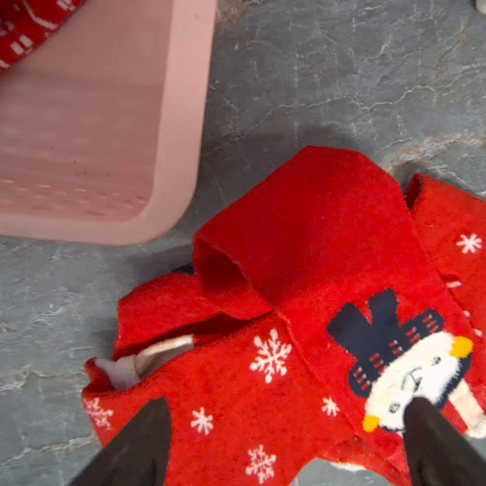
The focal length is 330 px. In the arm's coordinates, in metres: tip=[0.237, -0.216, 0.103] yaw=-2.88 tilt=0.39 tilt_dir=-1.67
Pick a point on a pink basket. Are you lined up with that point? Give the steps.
Pink basket: at (58, 143)
Going straight down, the gripper lands at: (260, 325)
Gap right in the image ≈ -0.094 m
Gap up in the image ≈ 0.082 m
Image right, in the arm's axes = (cos(yaw), sin(yaw)) = (cos(-2.88), sin(-2.88)) = (-0.966, -0.259)
Image up, in the arm's axes = (-sin(yaw), cos(yaw)) = (0.259, -0.966)
Move = gap right × image right + gap up × image up = -0.094 × (-0.966, -0.259) + 0.082 × (0.259, -0.966) = (0.112, -0.055) m
Goal = tip + move = (0.237, -0.216) + (0.112, -0.055) = (0.349, -0.271) m
Length of the move = √(0.112² + (-0.055)²) = 0.125 m
Lined up (within 0.02 m)? 0.125 ≥ 0.02, so no
